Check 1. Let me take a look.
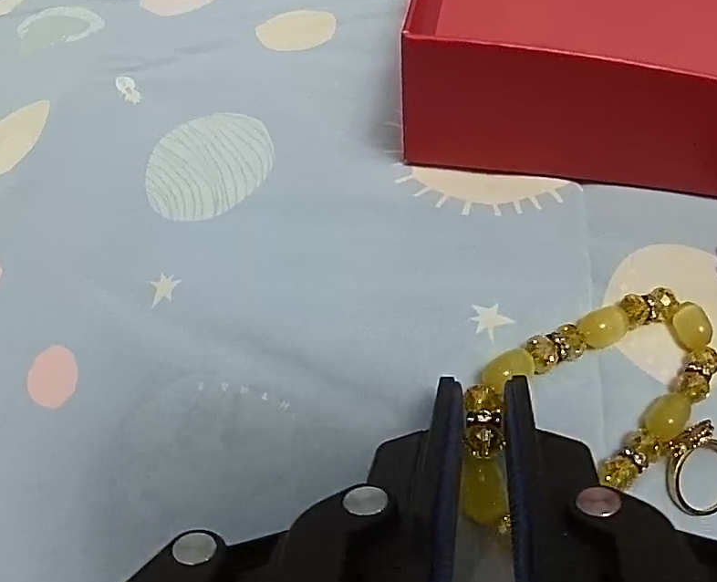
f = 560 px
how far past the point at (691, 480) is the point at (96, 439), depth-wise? 2.0 centimetres
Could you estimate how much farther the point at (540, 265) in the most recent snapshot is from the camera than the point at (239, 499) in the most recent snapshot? 2.5 centimetres
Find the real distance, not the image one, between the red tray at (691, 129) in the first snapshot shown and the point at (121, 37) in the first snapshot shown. 24.3 centimetres
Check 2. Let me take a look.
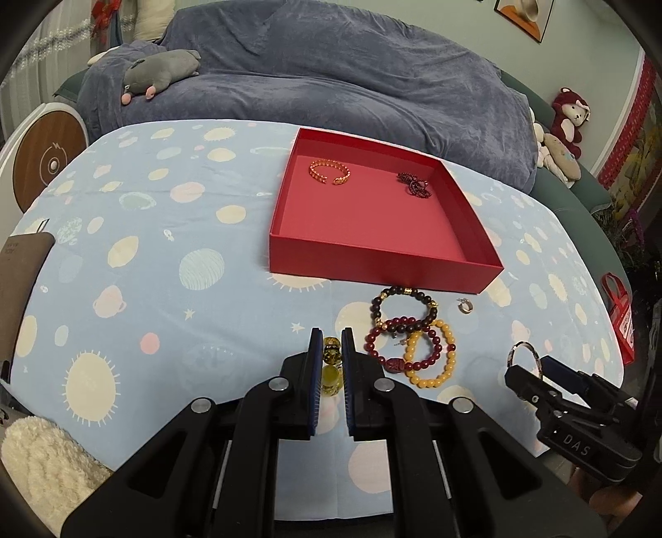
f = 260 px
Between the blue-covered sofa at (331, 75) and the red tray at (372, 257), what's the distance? 118.4 centimetres
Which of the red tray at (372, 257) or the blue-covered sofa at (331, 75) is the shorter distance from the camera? The red tray
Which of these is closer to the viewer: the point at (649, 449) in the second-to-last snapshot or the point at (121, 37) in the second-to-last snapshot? The point at (649, 449) in the second-to-last snapshot
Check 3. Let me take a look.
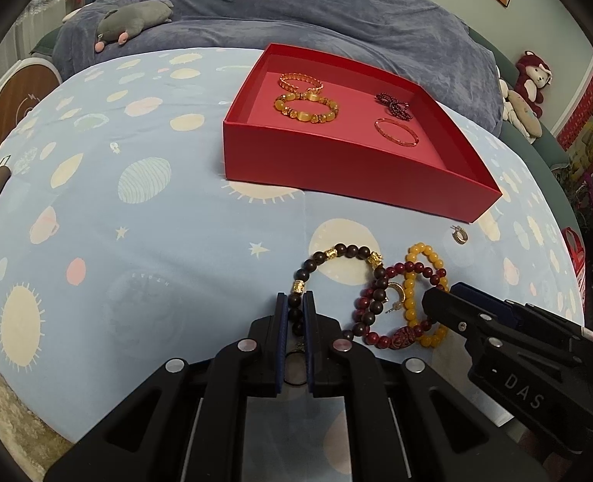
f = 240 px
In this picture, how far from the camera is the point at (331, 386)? 6.5 centimetres
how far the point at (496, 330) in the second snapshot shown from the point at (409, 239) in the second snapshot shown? 15.3 centimetres
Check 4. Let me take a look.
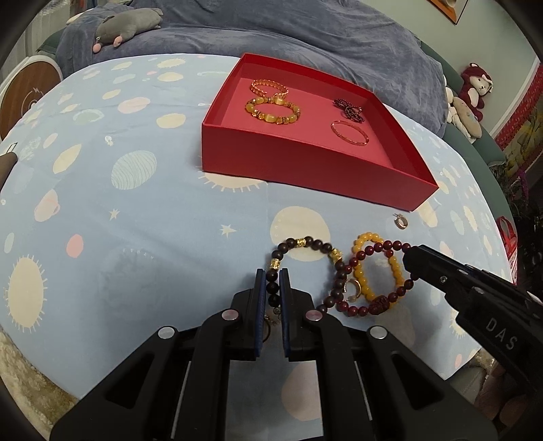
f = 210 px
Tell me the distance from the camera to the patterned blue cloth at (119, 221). 12.7 centimetres
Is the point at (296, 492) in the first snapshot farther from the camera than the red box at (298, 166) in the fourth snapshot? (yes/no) No
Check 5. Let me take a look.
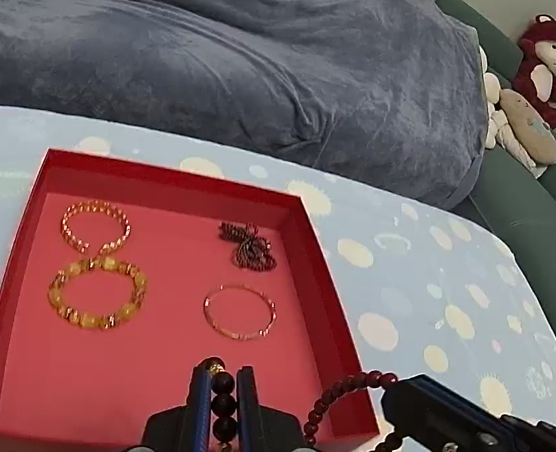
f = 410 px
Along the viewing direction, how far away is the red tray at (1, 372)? 19.6 centimetres
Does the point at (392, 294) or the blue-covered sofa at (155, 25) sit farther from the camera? The blue-covered sofa at (155, 25)
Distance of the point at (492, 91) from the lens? 166.9 centimetres
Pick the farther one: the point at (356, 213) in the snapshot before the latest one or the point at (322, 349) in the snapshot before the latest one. The point at (356, 213) in the snapshot before the latest one
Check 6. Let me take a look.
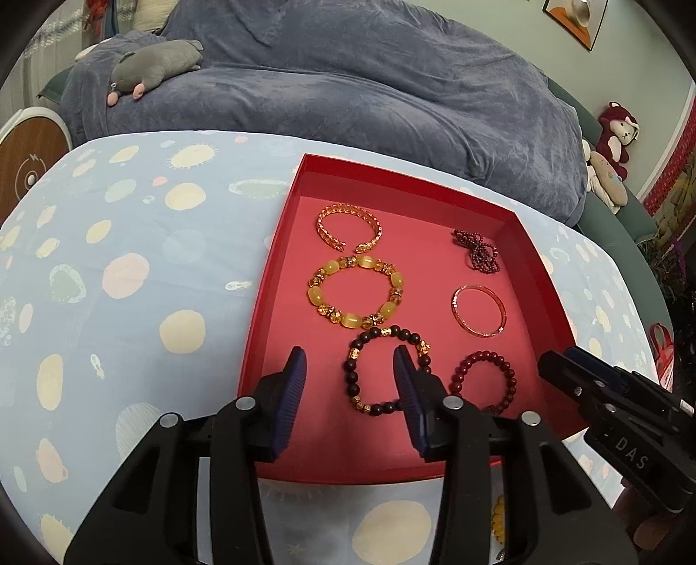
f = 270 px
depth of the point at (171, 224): 20.2 centimetres
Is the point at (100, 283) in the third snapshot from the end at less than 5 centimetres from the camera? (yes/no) No
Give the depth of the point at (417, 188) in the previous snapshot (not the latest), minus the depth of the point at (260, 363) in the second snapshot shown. 101.0 centimetres
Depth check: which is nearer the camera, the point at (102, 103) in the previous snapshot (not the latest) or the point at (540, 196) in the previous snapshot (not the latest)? The point at (102, 103) in the previous snapshot (not the latest)
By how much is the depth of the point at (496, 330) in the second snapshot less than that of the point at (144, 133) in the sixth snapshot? 5.7 centimetres
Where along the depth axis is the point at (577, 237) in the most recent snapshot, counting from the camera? 42.0 centimetres
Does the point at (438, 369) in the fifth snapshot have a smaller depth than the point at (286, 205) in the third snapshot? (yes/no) No
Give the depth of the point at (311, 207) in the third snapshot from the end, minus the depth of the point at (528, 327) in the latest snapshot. -4.0 centimetres
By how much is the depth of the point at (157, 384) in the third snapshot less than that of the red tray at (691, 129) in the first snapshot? 8.2 centimetres
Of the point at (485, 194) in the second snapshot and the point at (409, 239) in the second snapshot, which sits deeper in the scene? The point at (485, 194) in the second snapshot
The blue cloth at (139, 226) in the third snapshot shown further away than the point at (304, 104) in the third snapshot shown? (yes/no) No
